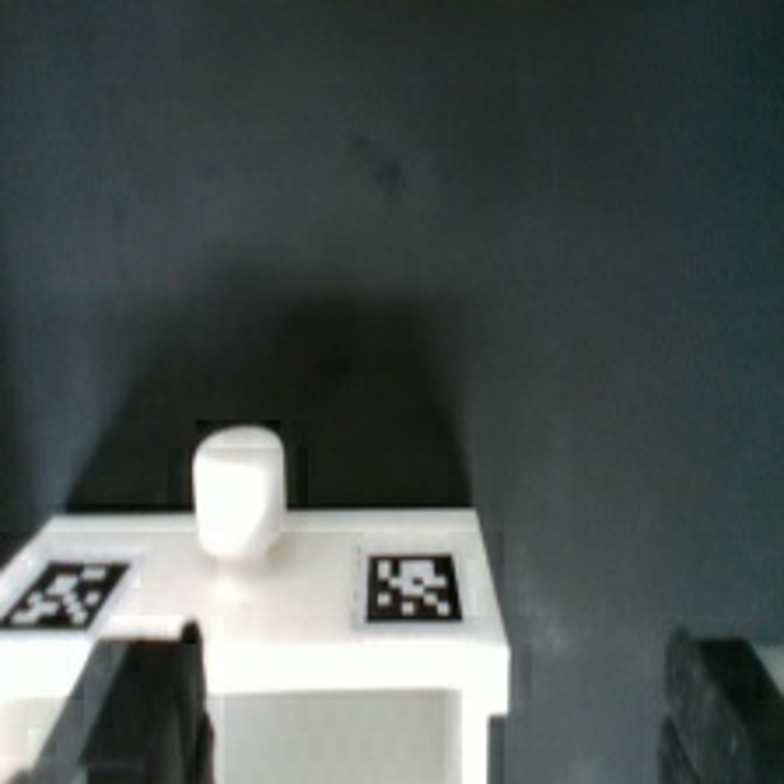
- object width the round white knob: 19 millimetres.
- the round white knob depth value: 117 millimetres.
